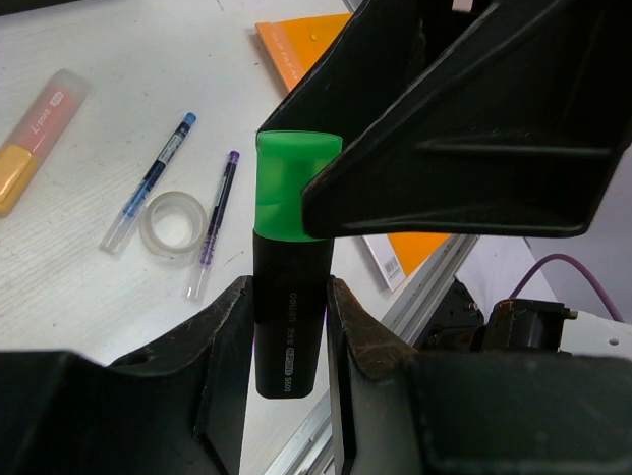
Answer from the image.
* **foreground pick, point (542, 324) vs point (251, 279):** point (251, 279)
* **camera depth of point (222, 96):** 38.3 centimetres
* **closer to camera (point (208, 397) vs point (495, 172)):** point (208, 397)
